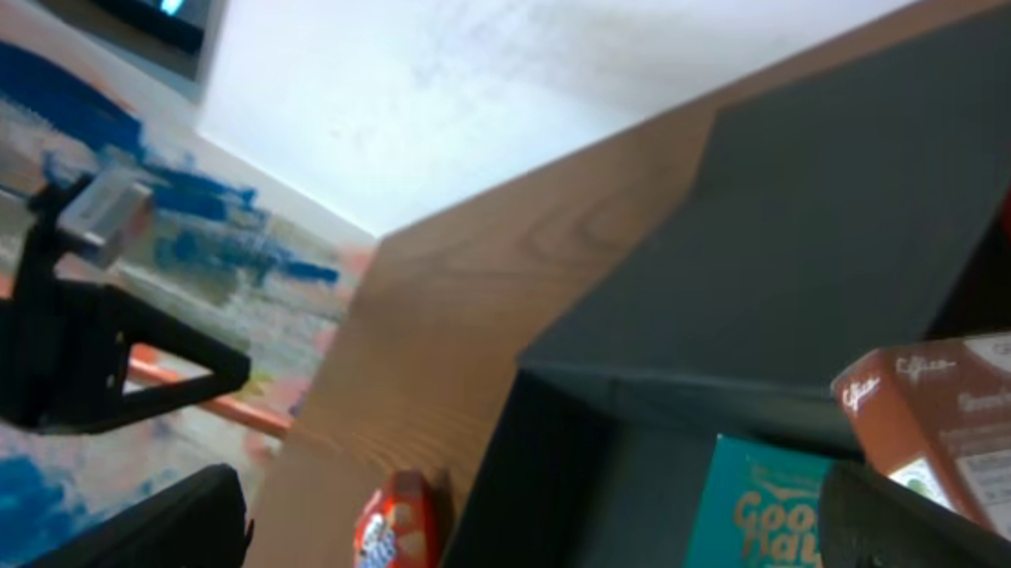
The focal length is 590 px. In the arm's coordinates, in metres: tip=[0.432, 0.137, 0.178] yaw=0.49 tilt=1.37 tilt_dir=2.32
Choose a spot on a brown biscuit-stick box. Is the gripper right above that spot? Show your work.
Brown biscuit-stick box: pixel (979, 411)
Going straight down, the gripper lands: below the picture
Offset right in the picture ≈ 0.050 m
Offset up in the picture ≈ 0.036 m
Picture right, in the arm's axes = (cos(yaw), sin(yaw)) = (cos(0.49), sin(0.49)) = (0.882, 0.471)
Picture up, in the arm's axes = (-sin(yaw), cos(yaw)) = (-0.471, 0.882)
Move = offset right × picture right + offset up × picture up = 0.050 × (0.882, 0.471) + 0.036 × (-0.471, 0.882) = (0.027, 0.055) m
Goal = tip + move = (0.432, 0.137) + (0.027, 0.055) = (0.459, 0.192) m
Distance to move = √(0.027² + 0.055²) = 0.061 m
Lined up (within 0.02 m)? 0.061 ≥ 0.02, so no
